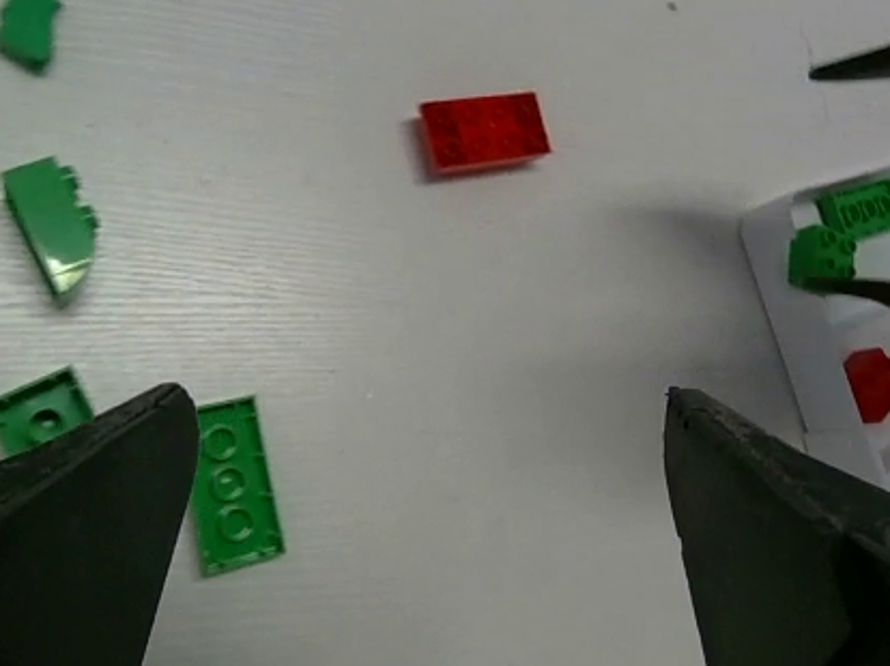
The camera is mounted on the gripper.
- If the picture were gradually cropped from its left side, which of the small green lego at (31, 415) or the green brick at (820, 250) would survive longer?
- the green brick
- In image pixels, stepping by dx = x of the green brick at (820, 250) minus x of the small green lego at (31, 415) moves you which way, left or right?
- right
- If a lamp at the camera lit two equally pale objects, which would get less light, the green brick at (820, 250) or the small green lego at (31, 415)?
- the green brick
